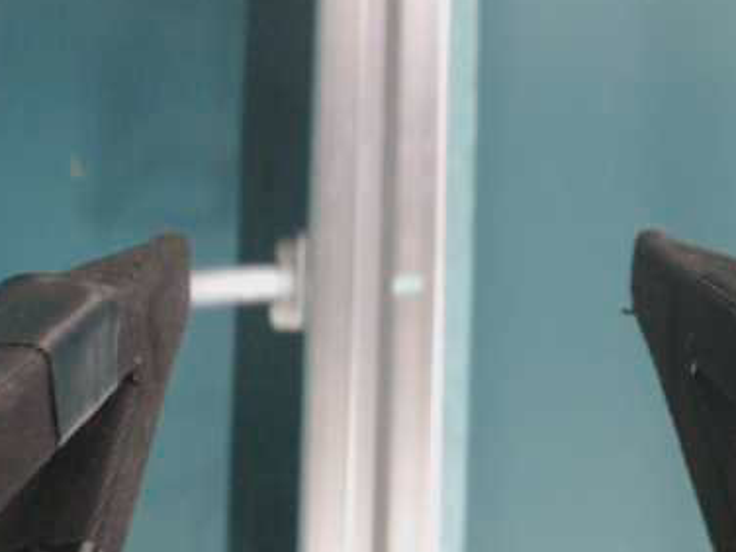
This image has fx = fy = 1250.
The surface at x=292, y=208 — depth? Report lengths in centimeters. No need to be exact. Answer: 34 cm
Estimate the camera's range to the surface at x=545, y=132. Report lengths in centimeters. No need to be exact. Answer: 35 cm
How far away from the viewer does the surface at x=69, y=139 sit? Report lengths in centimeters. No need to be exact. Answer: 35 cm
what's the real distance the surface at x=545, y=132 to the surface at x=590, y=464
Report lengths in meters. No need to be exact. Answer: 0.09 m
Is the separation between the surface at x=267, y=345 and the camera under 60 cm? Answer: yes
